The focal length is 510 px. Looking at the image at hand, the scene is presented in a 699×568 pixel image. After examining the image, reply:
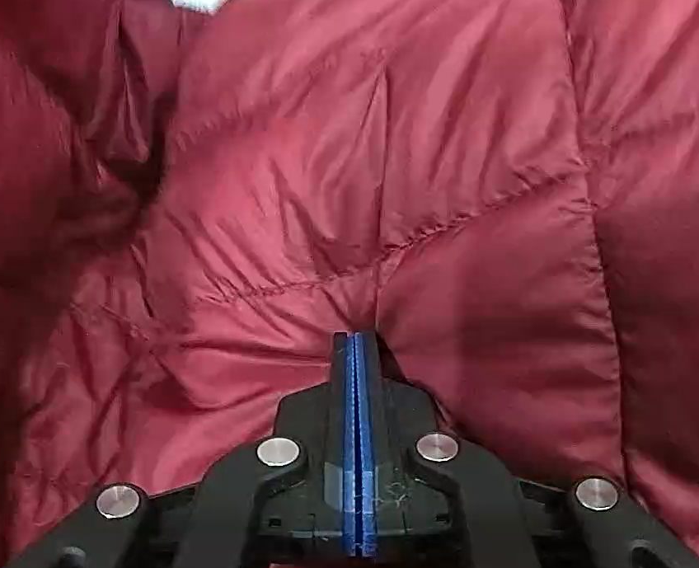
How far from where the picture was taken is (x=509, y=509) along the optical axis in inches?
2.54

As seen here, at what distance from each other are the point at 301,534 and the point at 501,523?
0.028 meters

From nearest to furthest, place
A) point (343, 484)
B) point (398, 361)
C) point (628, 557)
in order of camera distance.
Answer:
point (628, 557) < point (343, 484) < point (398, 361)

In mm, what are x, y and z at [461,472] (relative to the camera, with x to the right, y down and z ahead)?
(17, 29, 73)

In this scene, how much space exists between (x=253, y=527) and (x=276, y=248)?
3.18 inches

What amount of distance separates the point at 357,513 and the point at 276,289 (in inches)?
2.82

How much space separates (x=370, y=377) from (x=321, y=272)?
3.7 cm

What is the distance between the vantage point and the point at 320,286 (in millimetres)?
128

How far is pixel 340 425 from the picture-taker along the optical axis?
89 millimetres

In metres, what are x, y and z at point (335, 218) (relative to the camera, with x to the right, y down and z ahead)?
(-0.003, -0.016, 0.126)

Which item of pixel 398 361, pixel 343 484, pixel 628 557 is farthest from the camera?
pixel 398 361

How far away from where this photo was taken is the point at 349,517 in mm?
71

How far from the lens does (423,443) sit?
8.0cm

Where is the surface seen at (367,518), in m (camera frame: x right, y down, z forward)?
(0.003, 0.035, 0.071)

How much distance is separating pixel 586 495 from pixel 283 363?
81mm

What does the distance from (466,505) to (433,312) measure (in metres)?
0.053

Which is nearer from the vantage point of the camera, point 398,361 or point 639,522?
point 639,522

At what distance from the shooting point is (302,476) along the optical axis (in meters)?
0.078

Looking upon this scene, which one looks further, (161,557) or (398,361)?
(398,361)

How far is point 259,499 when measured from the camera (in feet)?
0.231

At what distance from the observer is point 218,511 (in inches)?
2.58

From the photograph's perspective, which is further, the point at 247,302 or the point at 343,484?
the point at 247,302

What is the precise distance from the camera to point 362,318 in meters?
0.124
